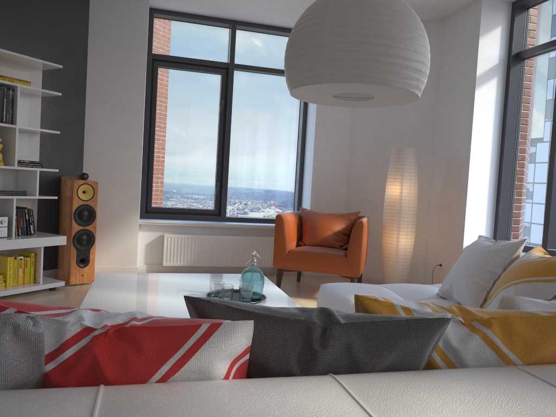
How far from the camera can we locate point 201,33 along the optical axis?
5.74 metres

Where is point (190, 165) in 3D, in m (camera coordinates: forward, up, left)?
(5.80, 0.51, 1.06)

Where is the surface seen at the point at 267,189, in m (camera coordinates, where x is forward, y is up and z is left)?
(6.06, 0.24, 0.13)

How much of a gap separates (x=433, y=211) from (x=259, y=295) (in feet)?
10.6

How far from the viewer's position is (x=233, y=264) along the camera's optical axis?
5580mm

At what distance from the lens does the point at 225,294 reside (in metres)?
2.52

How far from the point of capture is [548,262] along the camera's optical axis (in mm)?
2347

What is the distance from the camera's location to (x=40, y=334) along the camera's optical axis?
81 centimetres

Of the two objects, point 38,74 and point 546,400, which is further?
point 38,74

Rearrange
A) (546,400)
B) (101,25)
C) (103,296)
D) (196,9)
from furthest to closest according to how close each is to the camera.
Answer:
(196,9) > (101,25) > (103,296) > (546,400)

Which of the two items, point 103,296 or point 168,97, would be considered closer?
point 103,296

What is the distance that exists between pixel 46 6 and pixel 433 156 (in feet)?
13.8

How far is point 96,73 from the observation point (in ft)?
16.5

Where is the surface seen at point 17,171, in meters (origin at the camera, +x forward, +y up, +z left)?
(4.42, 0.34, 2.40)

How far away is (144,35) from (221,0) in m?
0.90

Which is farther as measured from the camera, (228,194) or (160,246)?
(228,194)

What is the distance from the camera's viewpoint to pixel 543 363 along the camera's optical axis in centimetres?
107

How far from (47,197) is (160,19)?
2546 mm

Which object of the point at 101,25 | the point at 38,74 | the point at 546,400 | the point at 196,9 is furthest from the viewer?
the point at 196,9

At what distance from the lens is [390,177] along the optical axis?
5068mm

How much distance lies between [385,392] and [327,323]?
21cm

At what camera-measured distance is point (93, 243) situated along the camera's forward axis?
4.67 metres

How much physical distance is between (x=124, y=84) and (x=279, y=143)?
198 cm
